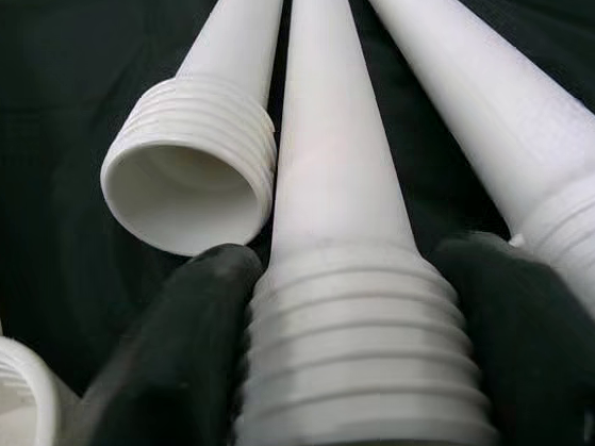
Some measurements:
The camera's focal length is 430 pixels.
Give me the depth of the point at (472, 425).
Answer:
6.1 cm.
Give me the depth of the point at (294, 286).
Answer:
7.2 cm.
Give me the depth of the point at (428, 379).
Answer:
6.2 cm.
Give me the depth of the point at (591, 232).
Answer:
8.4 cm.
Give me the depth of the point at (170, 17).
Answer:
23.1 cm.
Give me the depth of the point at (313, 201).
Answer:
9.5 cm.
